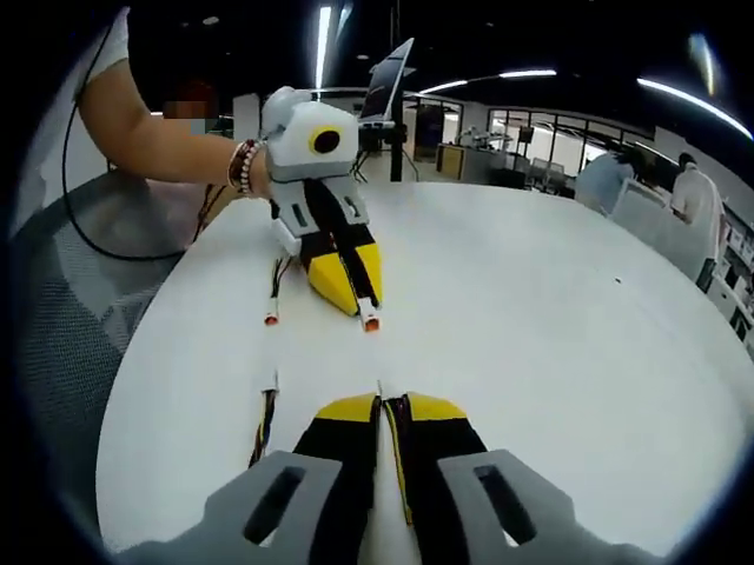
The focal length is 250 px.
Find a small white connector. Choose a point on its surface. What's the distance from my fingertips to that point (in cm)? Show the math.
Where the fingertips would meet: pixel (406, 388), depth ≈ 12.8 cm
Small white connector: pixel (370, 323), depth ≈ 18.1 cm
Ahead = object depth − fingertip depth = 18.1 − 12.8 = 5.3 cm
Right of the fingertips ≈ -2.2 cm
Down from the fingertips ≈ -2.9 cm
Total distance = √(ahead² + right² + down²) = √(5.3² + (-2.2)² + (-2.9)²) = 6.4 cm
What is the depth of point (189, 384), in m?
0.119
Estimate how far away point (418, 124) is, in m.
4.937
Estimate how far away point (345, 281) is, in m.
0.180
